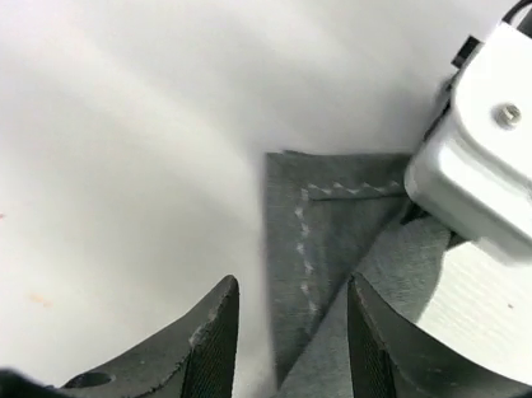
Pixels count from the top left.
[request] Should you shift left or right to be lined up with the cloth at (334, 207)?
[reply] Right
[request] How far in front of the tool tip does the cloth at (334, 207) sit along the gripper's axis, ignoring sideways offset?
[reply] Roughly 111 mm
